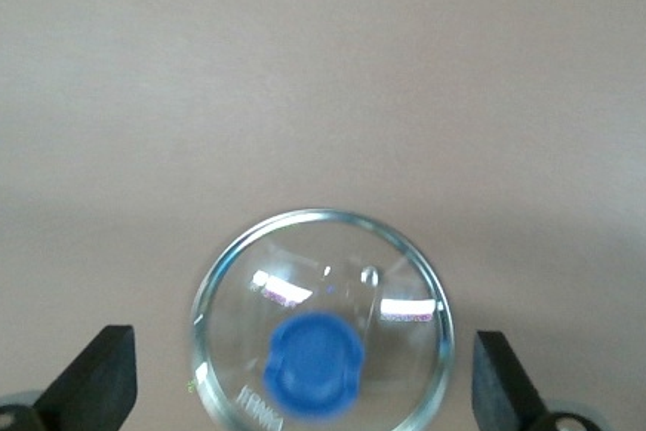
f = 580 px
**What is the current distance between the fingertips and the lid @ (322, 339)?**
roughly 172 millimeters

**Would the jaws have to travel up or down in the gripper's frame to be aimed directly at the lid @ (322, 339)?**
down

